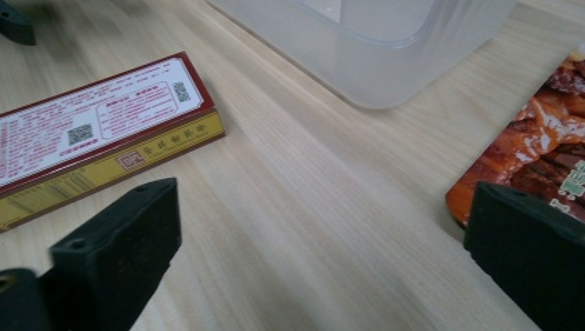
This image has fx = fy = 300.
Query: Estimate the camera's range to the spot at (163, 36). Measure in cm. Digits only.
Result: 23.7
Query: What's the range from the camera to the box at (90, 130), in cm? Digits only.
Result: 15.2
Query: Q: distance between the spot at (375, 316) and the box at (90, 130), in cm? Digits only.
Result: 15.9
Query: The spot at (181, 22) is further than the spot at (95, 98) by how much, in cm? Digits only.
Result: 8.2
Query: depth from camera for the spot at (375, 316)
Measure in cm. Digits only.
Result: 11.5
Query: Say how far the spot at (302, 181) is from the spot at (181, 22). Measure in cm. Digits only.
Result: 18.5
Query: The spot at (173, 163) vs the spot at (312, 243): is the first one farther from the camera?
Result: yes
